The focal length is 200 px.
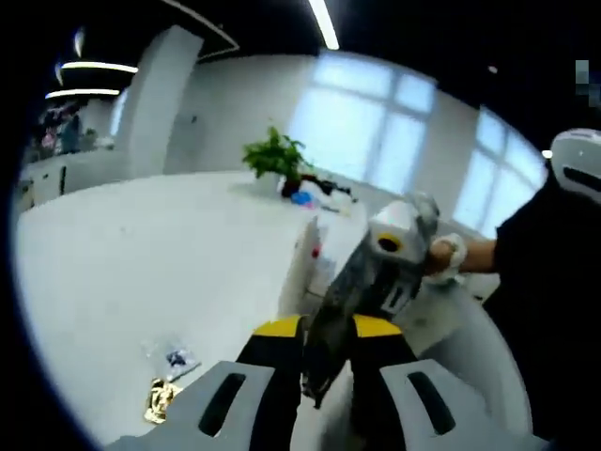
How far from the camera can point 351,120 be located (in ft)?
7.142

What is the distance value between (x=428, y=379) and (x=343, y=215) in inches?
43.21

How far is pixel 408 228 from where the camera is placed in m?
0.178

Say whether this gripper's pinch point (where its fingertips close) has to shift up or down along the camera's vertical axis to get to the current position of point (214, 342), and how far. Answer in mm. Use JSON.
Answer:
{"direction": "down", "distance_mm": 101}

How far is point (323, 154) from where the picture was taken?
2.335 m

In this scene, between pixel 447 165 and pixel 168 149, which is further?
pixel 168 149

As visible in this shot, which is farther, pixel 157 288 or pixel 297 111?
pixel 297 111

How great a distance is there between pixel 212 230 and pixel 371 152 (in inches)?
86.69

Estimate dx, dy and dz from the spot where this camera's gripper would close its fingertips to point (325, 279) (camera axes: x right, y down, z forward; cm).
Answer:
(1.0, 1.3, 13.5)

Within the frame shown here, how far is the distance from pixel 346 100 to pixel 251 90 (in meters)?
1.337

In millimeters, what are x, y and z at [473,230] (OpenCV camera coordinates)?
(2135, -9, 2157)

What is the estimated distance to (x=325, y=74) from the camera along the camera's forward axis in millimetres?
2027

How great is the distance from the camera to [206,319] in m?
0.243

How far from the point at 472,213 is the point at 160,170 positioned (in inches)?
176.44

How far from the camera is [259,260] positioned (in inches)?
17.64

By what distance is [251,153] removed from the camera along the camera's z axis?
1011 millimetres

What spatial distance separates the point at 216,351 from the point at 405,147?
8.528 ft

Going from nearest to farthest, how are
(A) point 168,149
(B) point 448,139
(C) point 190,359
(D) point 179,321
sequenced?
(C) point 190,359 → (D) point 179,321 → (B) point 448,139 → (A) point 168,149

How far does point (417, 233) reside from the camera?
7.03 inches

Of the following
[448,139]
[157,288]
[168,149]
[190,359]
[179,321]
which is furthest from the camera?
[168,149]

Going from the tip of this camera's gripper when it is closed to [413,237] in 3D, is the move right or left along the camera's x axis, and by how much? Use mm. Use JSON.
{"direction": "right", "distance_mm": 93}

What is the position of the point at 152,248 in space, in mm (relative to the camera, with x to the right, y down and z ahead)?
(-374, 39, 329)

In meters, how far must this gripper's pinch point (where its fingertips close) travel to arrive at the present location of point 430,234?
0.148

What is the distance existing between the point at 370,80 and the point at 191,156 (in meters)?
2.824

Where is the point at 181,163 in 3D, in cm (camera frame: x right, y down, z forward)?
(-222.7, -110.2, 251.7)

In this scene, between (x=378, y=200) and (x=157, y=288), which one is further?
(x=378, y=200)

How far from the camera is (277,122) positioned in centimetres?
226.9
